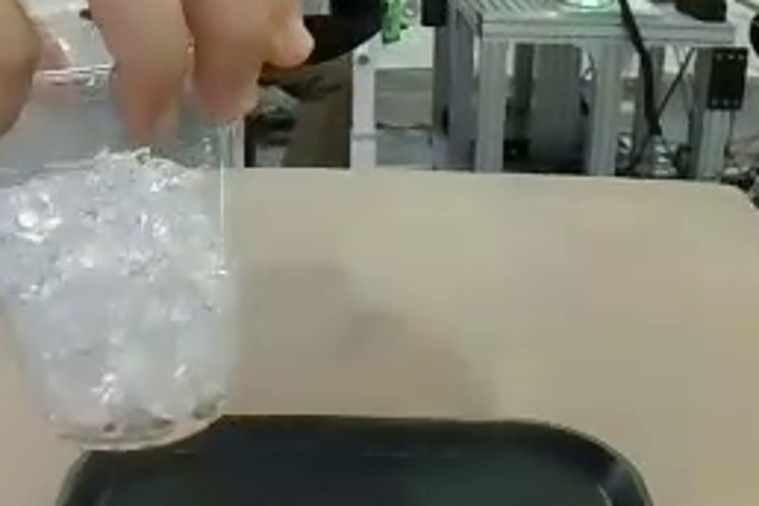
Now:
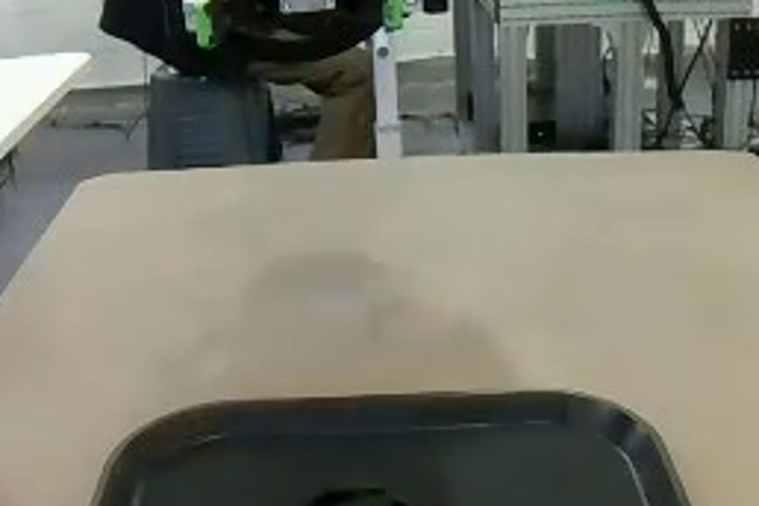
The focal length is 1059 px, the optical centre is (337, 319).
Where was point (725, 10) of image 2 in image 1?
[707, 39]
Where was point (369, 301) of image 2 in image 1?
[344, 316]
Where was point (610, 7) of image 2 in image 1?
[593, 29]
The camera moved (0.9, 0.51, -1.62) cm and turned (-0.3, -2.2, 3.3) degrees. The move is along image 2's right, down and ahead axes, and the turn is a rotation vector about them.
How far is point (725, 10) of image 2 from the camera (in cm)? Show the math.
Same point in image 1: (707, 39)
Lens distortion: too large to triangulate
Depth: about 227.9 cm
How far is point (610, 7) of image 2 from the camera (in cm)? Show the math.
Same point in image 1: (593, 29)
Lens distortion: too large to triangulate
Depth: about 227.3 cm
